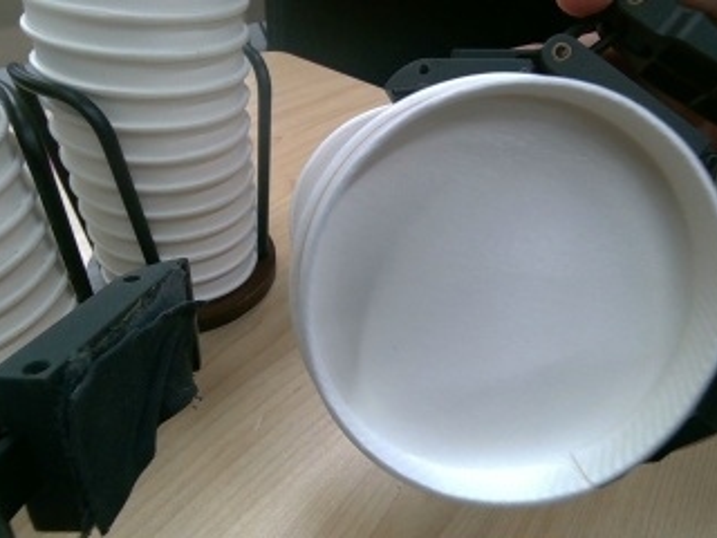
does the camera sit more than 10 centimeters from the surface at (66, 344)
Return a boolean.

False

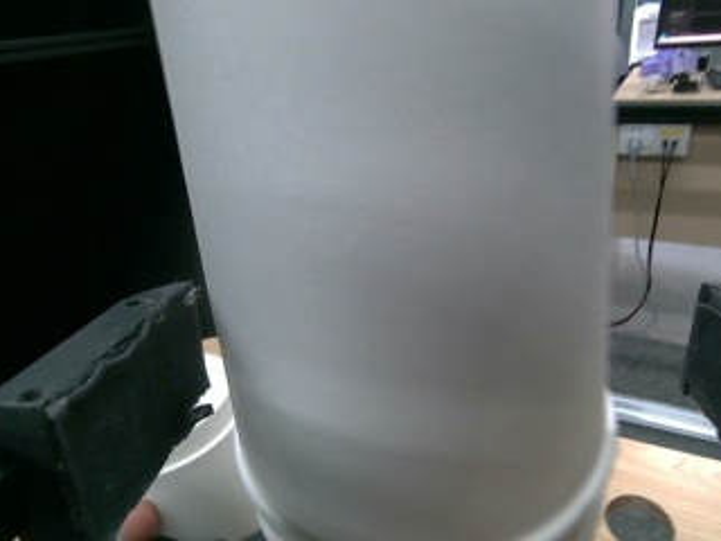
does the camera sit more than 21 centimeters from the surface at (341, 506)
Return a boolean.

False

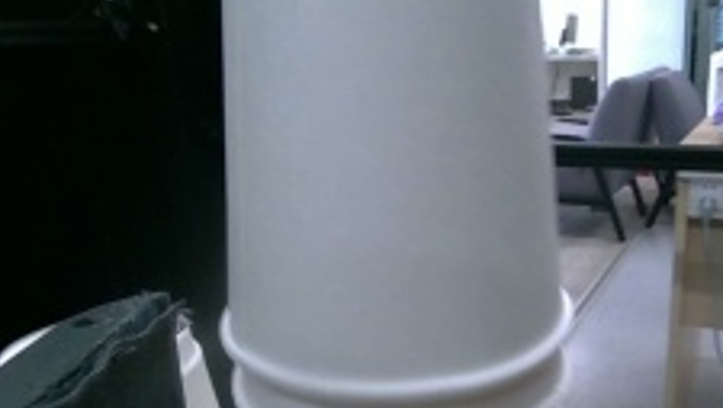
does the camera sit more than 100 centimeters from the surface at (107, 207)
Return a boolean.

True

